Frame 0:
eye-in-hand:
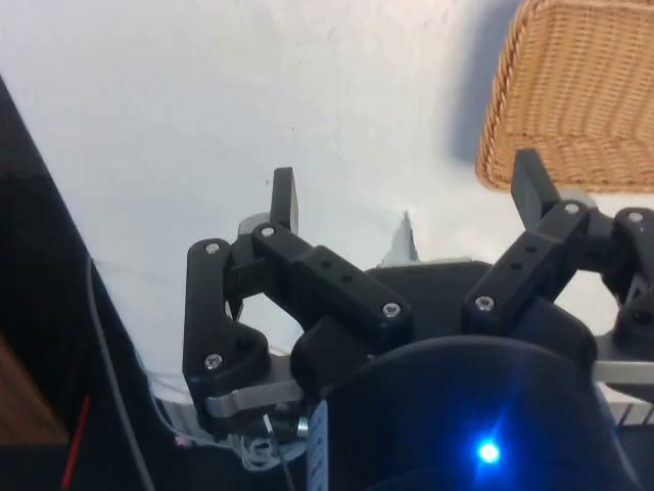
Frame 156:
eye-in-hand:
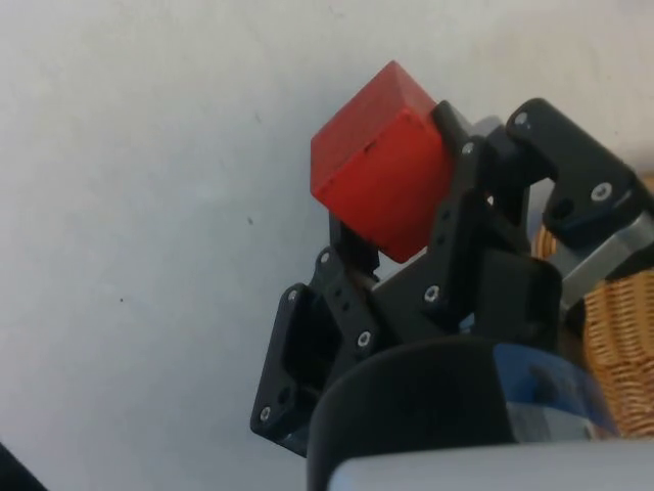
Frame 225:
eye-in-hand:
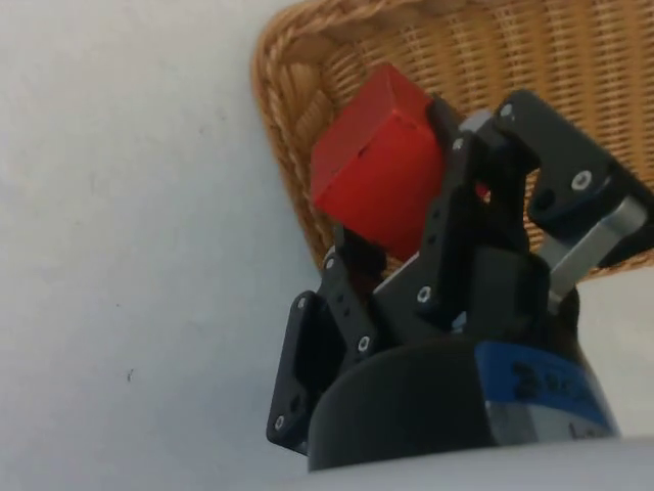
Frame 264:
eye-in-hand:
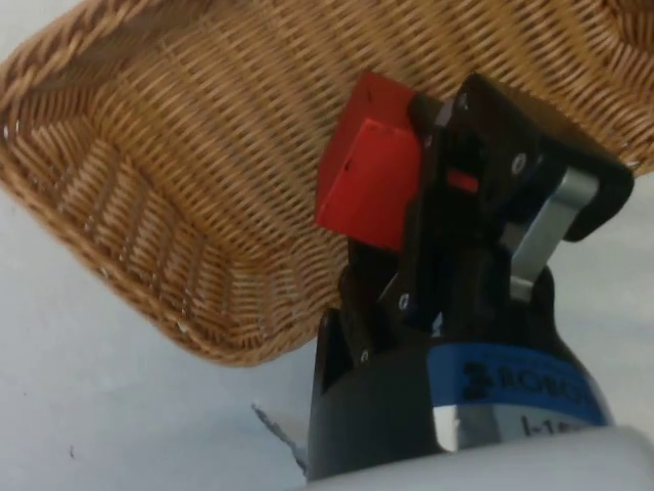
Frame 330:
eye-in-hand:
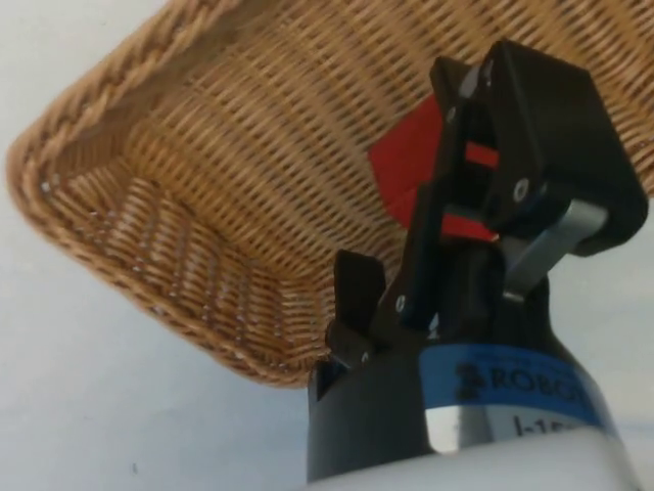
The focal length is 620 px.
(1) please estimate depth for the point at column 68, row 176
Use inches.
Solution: 10.9 in
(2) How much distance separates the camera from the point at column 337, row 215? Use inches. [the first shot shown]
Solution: 27.5 in
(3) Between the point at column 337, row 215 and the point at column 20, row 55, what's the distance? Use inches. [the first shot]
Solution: 13.5 in
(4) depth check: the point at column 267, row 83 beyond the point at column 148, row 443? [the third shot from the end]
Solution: no
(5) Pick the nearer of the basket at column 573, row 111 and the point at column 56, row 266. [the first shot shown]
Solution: the basket at column 573, row 111
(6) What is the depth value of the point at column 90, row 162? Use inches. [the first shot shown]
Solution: 25.5 in
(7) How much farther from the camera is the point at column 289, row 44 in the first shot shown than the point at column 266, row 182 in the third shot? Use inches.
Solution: 6.0 in
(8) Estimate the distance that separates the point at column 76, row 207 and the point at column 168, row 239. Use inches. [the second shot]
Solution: 2.4 in
